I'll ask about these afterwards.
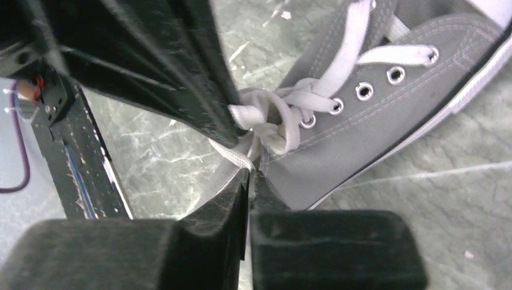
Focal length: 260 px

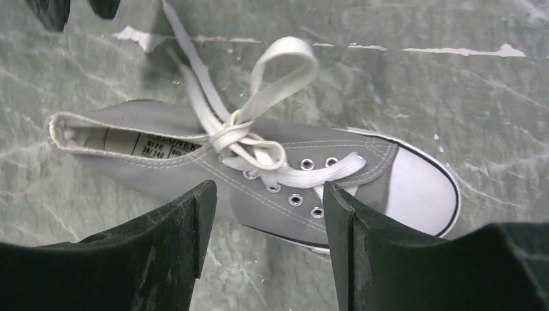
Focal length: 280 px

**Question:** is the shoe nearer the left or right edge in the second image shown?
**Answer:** left

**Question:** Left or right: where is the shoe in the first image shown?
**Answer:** right

